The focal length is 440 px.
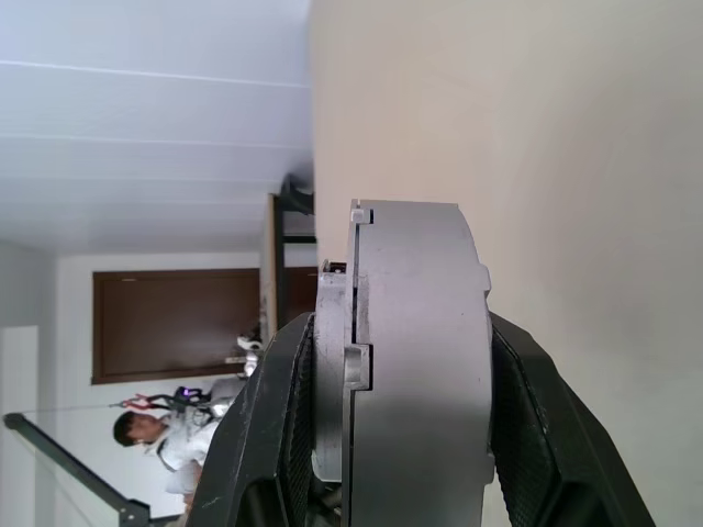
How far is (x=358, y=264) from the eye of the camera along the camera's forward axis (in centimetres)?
8.3

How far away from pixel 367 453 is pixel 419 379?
0.015m

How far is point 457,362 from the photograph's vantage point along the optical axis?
73mm

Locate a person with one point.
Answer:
(159,434)

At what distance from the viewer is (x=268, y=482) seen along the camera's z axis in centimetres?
5.8

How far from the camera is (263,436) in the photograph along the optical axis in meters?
0.063

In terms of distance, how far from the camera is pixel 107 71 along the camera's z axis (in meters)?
0.850

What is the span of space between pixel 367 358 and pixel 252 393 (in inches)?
0.77

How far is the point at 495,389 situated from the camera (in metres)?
0.080

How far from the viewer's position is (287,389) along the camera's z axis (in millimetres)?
68

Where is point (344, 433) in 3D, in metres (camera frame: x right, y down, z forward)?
(0.000, 0.029, 0.071)

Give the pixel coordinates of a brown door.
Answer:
(176, 323)

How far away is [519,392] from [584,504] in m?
0.018

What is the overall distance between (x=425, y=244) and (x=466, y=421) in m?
0.034

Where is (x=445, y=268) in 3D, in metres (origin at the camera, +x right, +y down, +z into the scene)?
(0.019, 0.002, 0.082)

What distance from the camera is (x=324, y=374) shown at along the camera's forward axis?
78mm
